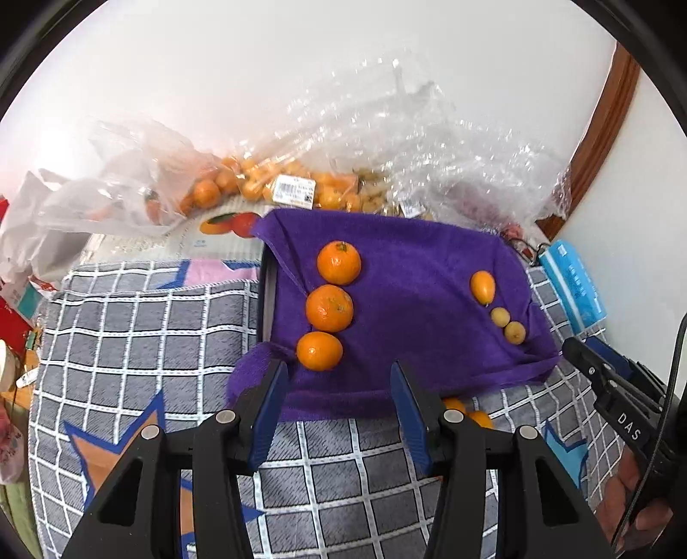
- What is the distance between the spot at pixel [228, 199] and the spot at pixel [448, 112], measured point to point (mm)?
- 351 millimeters
- Camera-to-spot at pixel [338, 335] range (mm)?
- 234 millimeters
- Need depth of the spot at pixel [244, 287] from the camera. Use mm.
- 246 millimeters
- Would you say the spot at pixel [341, 375] lies more than 100 millimeters from where the camera is? True or false?
- true
- From the camera, how far is the spot at pixel [448, 112] (mm)?
- 302 millimeters
- Find which of the spot at pixel [239, 470] and the spot at pixel [506, 422] lies farther from the camera.
- the spot at pixel [506, 422]
